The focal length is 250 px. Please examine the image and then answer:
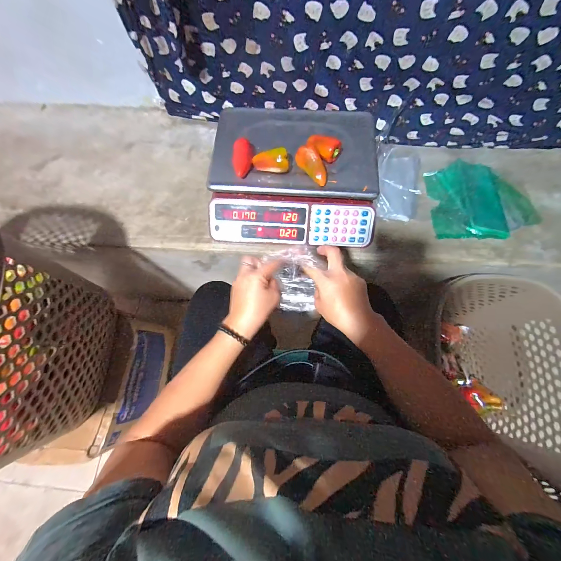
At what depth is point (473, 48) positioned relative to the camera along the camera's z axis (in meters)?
0.53

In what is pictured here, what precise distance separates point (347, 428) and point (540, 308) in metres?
0.67

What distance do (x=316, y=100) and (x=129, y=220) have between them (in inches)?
21.50

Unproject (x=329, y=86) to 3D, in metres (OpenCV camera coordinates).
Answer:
(0.117, -0.465, 0.602)

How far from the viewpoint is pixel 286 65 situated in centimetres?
56.6

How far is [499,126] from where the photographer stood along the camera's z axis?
0.65m

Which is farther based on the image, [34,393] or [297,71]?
[297,71]

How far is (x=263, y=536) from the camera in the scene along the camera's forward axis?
150 mm

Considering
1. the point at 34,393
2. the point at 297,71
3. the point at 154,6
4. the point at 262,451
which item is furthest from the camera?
the point at 297,71

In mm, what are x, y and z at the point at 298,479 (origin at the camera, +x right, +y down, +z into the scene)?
(13, 140, 177)

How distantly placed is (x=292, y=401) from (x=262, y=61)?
690 millimetres

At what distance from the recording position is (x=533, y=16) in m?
0.48

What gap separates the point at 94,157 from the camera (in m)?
0.65

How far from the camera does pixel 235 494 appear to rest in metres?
0.17

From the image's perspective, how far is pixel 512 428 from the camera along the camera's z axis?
658 millimetres

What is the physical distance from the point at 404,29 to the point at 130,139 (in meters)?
0.68

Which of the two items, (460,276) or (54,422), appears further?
(460,276)

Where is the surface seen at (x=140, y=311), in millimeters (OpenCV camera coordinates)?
(-450, 100, 808)

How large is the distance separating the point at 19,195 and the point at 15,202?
0.062 feet

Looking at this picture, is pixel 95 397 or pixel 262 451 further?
pixel 95 397

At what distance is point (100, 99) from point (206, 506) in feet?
3.47

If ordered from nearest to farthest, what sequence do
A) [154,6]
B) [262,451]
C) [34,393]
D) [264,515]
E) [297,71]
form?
[264,515] < [262,451] < [34,393] < [154,6] < [297,71]

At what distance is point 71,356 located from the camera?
48.7 cm
